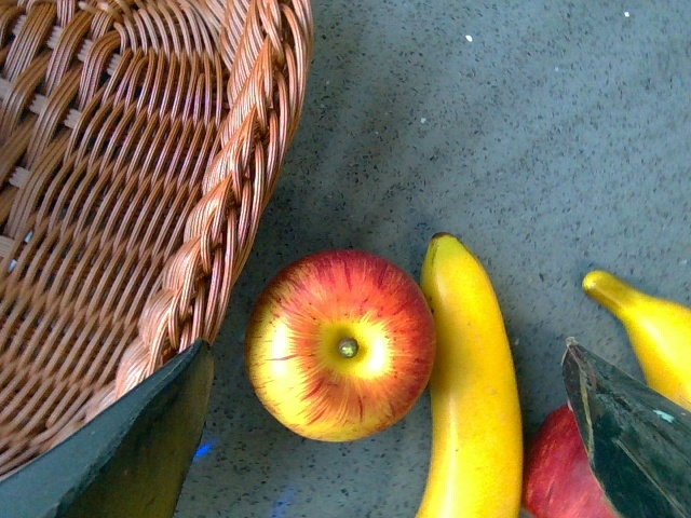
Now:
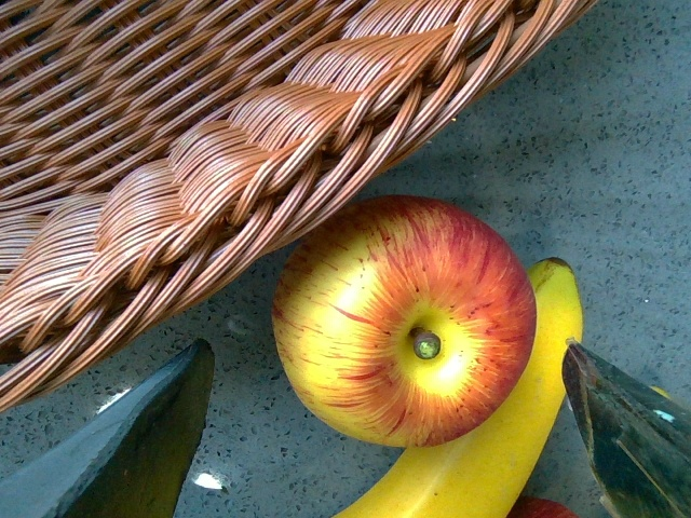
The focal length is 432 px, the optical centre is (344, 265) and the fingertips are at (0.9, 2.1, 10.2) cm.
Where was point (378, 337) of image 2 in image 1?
[307, 360]
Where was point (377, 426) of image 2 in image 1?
[348, 419]
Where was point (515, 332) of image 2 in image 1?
[398, 305]
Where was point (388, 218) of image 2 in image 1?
[276, 287]
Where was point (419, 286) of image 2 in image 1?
[314, 315]
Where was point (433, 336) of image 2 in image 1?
[348, 339]
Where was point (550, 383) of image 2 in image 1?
[480, 320]
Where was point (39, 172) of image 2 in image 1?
[66, 393]
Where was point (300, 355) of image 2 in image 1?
[273, 403]
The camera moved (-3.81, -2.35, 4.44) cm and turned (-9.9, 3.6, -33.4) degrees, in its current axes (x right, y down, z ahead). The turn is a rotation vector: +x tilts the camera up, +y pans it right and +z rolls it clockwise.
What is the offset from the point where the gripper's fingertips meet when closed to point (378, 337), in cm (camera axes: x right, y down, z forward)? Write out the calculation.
In image 1: (307, 360)
Lens distortion: small
Corrected for the turn = (307, 360) rotated by (9.9, -3.6, 33.4) degrees = (257, 245)
Shift in x = 257 - 378 = -121 px
Pixels from centre = 257 - 344 = -87 px
Depth = (focal length * move right - pixels from centre * move ahead) / shift = (432 * (-3.81) - (-87) * 4.44) / (-121) = (-1645.92 - (-386.28)) / (-121) = -1259.64 / (-121) = 10.4 cm
Right of the camera = (x - centre x) * depth / focal length = (378 - 344) * 10.4 / 432 = 0.8 cm
Down from the camera = (y - centre y) * depth / focal length = (337 - 265) * 10.4 / 432 = 1.7 cm
From the fingertips = (right, down, depth) - fingertips = (0.8, 1.7, 10.4) - (0.9, 2.1, 10.2) = (-0.1, -0.4, 0.2) cm
Would closing now pinch that exact spot? yes
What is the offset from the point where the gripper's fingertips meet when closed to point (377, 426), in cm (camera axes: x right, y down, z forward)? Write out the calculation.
In image 1: (348, 419)
Lens distortion: small
Corrected for the turn = (348, 419) rotated by (9.9, -3.6, 33.4) degrees = (261, 314)
Shift in x = 261 - 377 = -116 px
Pixels from centre = 261 - 344 = -83 px
Depth = (focal length * move right - pixels from centre * move ahead) / shift = (432 * (-3.81) - (-83) * 4.44) / (-116) = (-1645.92 - (-368.52)) / (-116) = -1277.4 / (-116) = 11.0 cm
Right of the camera = (x - centre x) * depth / focal length = (377 - 344) * 11.0 / 432 = 0.8 cm
Down from the camera = (y - centre y) * depth / focal length = (426 - 265) * 11.0 / 432 = 4.1 cm
From the fingertips = (right, down, depth) - fingertips = (0.8, 4.1, 11.0) - (0.9, 2.1, 10.2) = (-0.1, 2.0, 0.8) cm
Would closing now pinch that exact spot? no
